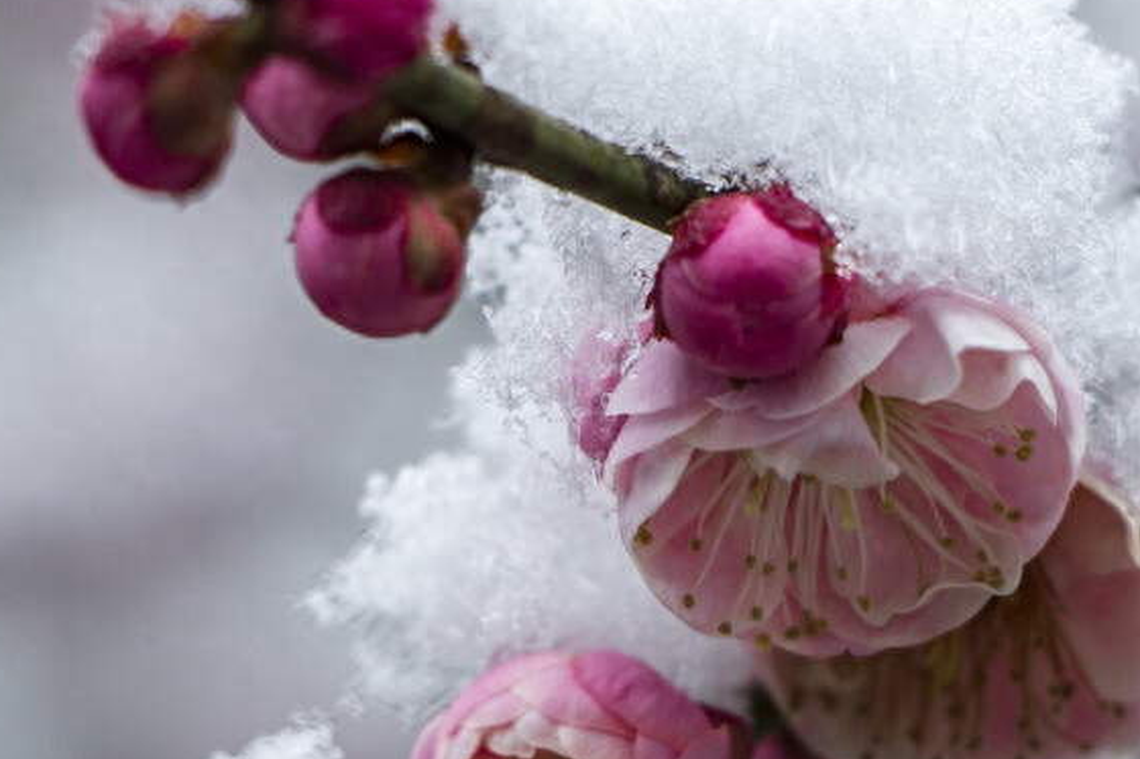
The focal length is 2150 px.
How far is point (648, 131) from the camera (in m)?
0.094
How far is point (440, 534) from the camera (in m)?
0.125
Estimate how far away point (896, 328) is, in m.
0.094
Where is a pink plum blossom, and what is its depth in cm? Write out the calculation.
Pixel: (847, 477)
Edges: (628, 530), (1081, 422)
Apparent size = sqrt((1081 - 628)**2 + (530 - 422)**2) = 466 px
True size ~ 2.2 cm
Distance from the camera = focal length * true size / apparent size = 2150 * 2.2 / 466 = 10.2 cm
